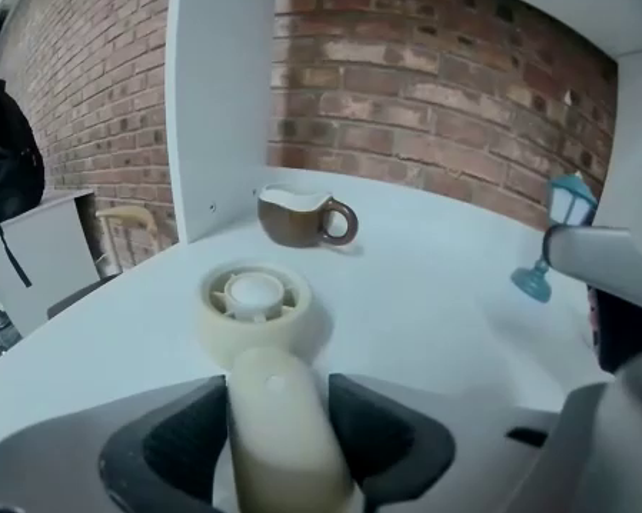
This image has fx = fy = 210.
In camera coordinates, the surface at (376, 285) has a depth of 0.236 metres.
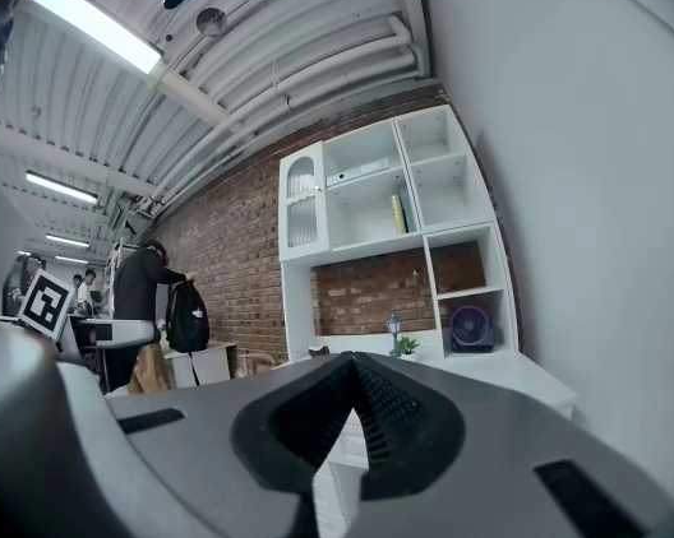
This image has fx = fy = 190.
In camera coordinates, the surface at (221, 270) has a depth of 1.765 metres.
